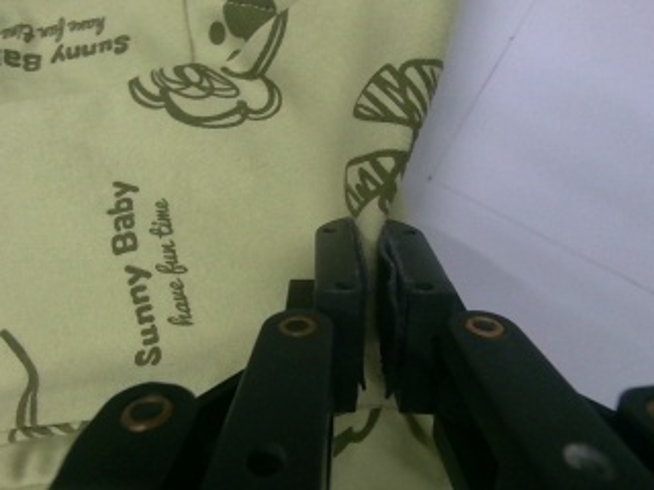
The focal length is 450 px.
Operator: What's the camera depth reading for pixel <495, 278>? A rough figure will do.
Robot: Around 0.12 meters.
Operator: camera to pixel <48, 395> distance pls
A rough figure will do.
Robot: I'd estimate 0.09 meters.
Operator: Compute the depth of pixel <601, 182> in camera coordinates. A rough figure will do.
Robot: Depth: 0.12 meters.
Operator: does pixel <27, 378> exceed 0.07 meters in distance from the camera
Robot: yes
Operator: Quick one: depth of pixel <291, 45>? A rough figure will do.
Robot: It's 0.11 meters away.
